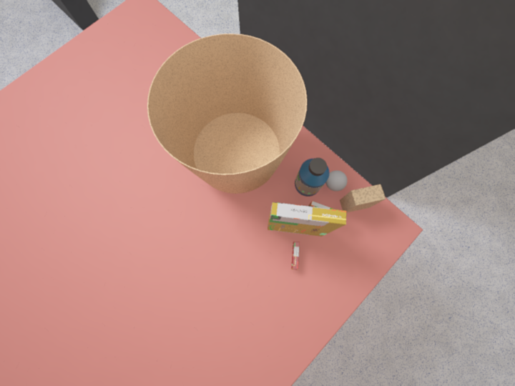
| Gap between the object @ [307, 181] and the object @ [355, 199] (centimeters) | 4.6 |
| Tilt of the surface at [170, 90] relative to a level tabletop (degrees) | 83 |
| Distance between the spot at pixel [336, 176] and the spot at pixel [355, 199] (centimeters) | 6.9 |
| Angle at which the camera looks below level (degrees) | 75 |
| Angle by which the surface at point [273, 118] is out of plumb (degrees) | 8 |
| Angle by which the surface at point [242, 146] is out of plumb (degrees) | 90 |
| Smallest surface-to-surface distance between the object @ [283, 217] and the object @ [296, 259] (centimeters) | 1.8 |
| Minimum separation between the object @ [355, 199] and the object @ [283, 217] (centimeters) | 5.2 |
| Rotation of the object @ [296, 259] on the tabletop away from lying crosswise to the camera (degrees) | 84 |
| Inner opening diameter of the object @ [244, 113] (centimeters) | 23.5 |
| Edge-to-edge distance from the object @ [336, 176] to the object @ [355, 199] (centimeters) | 1.6 |
